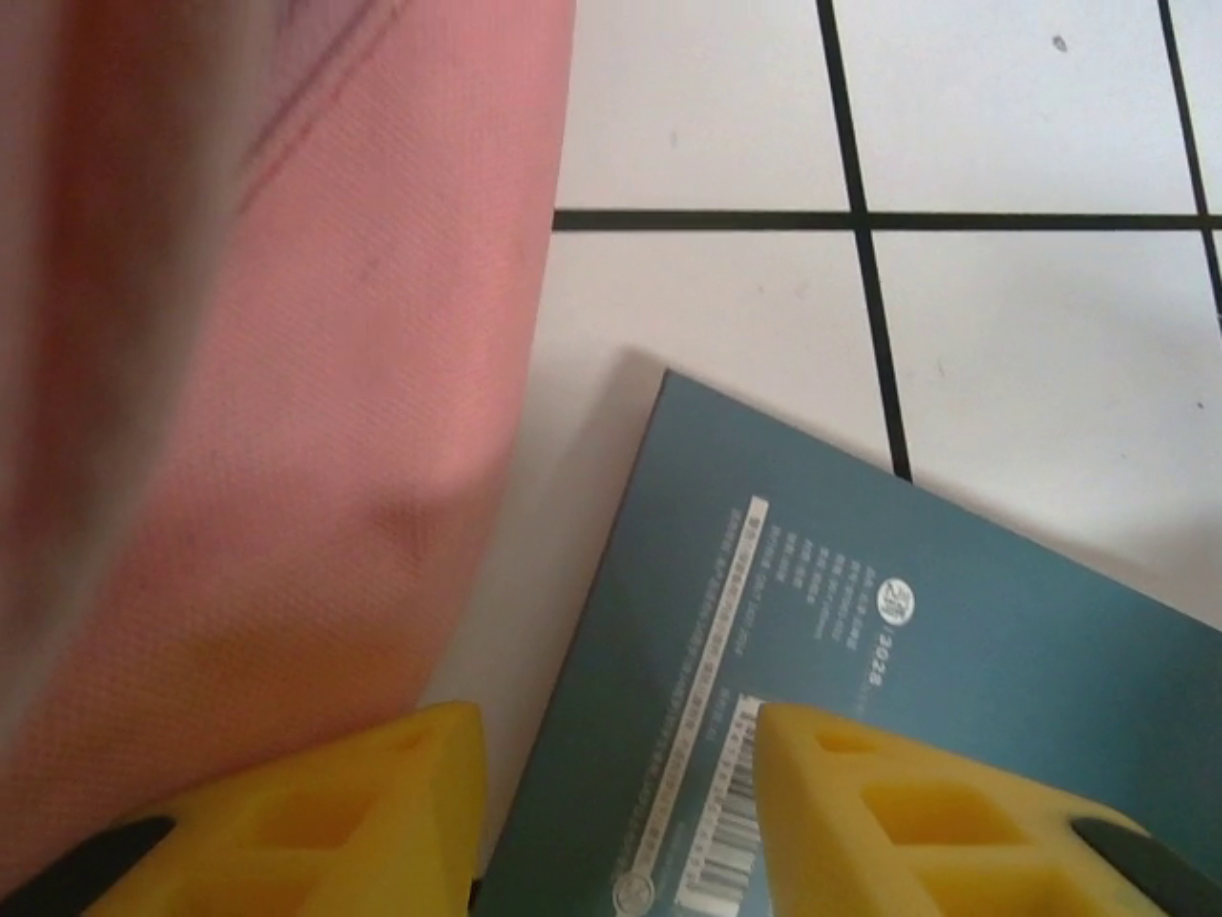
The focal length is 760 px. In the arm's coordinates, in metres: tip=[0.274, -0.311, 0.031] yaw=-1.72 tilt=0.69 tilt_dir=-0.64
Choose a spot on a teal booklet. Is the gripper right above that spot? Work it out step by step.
Teal booklet: at (774, 568)
Where the gripper would land: (585, 719)
Error right in the picture ≈ 0.029 m
Error up in the picture ≈ 0.022 m
Picture right, in the arm's axes = (cos(yaw), sin(yaw)) = (cos(-1.72), sin(-1.72)) = (-0.149, -0.989)
Picture up, in the arm's axes = (-sin(yaw), cos(yaw)) = (0.989, -0.149)
Move = error right × picture right + error up × picture up = 0.029 × (-0.149, -0.989) + 0.022 × (0.989, -0.149) = (0.017, -0.032) m
Goal = tip + move = (0.274, -0.311) + (0.017, -0.032) = (0.291, -0.343) m
Length of the move = √(0.017² + (-0.032)²) = 0.036 m
Lined up (within 0.02 m)? 0.036 ≥ 0.02, so no
